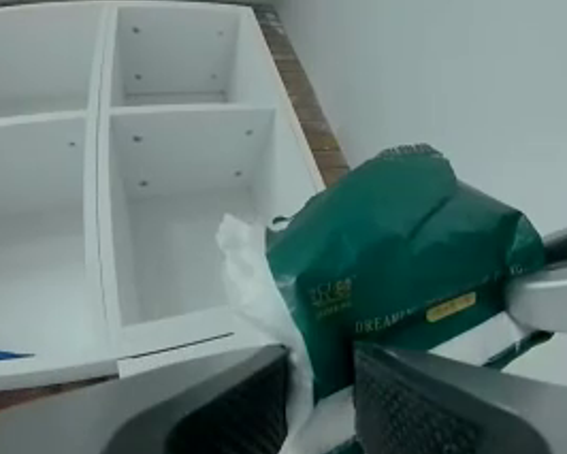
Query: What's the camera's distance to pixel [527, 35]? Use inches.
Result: about 14.8 inches
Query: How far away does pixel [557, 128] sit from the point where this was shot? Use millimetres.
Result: about 376 millimetres
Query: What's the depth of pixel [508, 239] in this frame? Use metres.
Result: about 0.123 metres
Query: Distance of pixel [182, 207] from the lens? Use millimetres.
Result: about 643 millimetres
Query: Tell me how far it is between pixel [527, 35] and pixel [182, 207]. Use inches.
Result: about 27.8 inches
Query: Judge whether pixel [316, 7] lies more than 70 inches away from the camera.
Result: no
